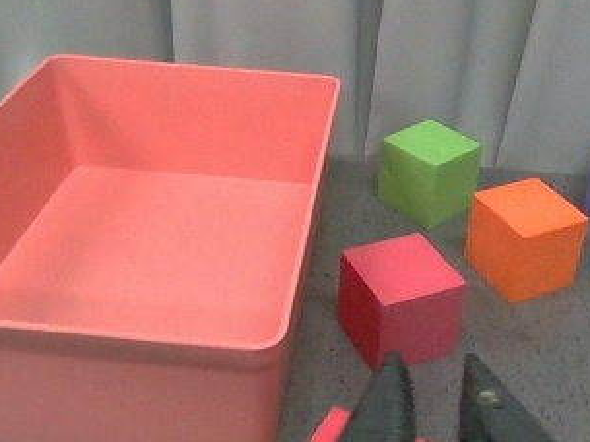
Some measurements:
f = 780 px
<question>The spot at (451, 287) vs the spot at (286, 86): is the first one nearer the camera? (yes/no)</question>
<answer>yes</answer>
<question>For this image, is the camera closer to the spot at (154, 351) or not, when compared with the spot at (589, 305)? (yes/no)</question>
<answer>yes</answer>
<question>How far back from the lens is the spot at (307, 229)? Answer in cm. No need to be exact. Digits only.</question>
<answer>44</answer>
